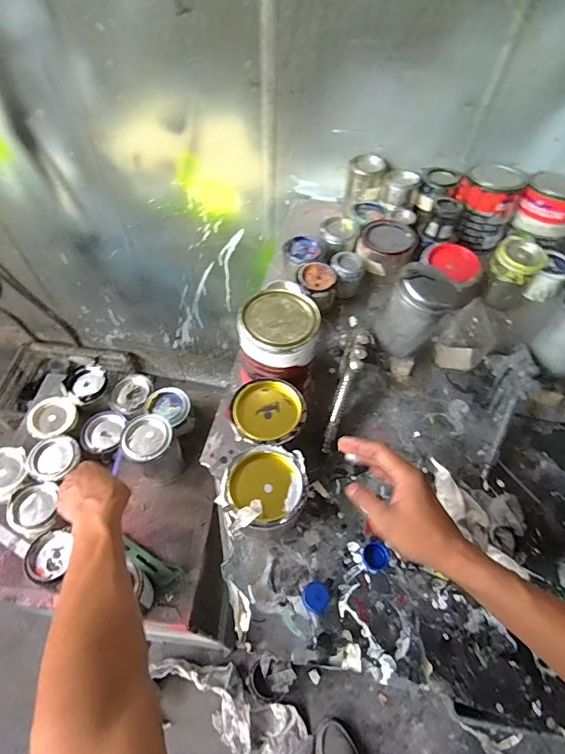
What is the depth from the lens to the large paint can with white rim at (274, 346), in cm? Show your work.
Edges: (298, 289), (299, 391)
True size across the line of sight ≈ 14.6 cm
Size in pixels = √((299 - 298)² + (391 - 289)²) = 102 px
Focal length ≈ 420 px
Depth = focal length × true size / size in pixels = 420 × 14.6 / 102 = 60.1 cm
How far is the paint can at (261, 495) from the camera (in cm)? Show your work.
Edges: (219, 490), (307, 490)
True size across the line of sight ≈ 11.1 cm
Size in pixels = 307 - 219 = 88 px
Depth = focal length × true size / size in pixels = 420 × 11.1 / 88 = 53.0 cm
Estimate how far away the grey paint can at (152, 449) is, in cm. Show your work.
Edges: (153, 413), (153, 480)
True size across the line of sight ≈ 10.2 cm
Size in pixels = 480 - 413 = 67 px
Depth = focal length × true size / size in pixels = 420 × 10.2 / 67 = 63.9 cm
